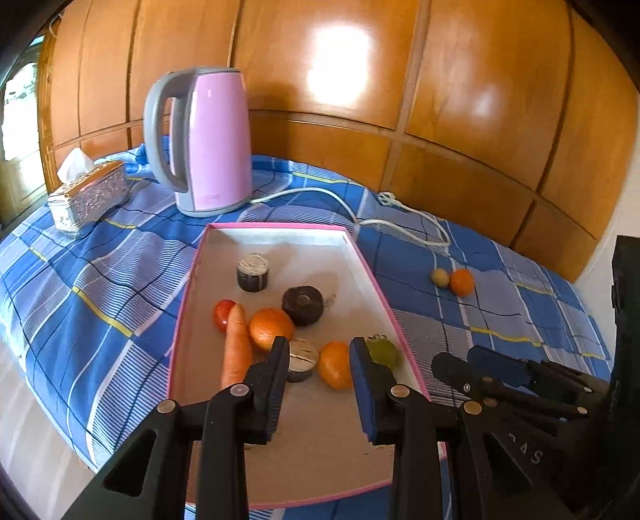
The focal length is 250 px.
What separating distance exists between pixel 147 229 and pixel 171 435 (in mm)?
372

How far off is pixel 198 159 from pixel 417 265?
359mm

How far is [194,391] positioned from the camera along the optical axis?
16.0cm

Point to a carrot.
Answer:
(236, 347)

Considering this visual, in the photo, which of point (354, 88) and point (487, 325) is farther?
point (354, 88)

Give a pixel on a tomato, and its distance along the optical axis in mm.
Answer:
(222, 314), 198 mm

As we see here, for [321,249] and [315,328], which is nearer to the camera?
[315,328]

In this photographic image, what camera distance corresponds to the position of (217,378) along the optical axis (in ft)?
0.576

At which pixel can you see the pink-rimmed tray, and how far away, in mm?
[275,228], 313 mm

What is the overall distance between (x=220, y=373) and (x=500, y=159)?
0.627 meters

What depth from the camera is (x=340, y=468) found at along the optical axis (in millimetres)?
137

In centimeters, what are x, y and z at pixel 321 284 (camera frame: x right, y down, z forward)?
(0.4, 0.7, 28.0)

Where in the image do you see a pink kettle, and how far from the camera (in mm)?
(207,140), 285 mm

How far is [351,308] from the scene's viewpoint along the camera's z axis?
260 mm

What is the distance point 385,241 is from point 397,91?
32.1 cm

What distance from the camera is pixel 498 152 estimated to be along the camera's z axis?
1.234ft

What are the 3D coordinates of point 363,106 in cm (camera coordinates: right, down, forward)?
(9.4, -34.8, 40.1)

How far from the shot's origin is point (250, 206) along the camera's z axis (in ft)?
1.311

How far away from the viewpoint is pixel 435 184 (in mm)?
469

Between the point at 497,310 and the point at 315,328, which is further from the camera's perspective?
the point at 497,310

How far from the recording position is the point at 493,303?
31.3 centimetres
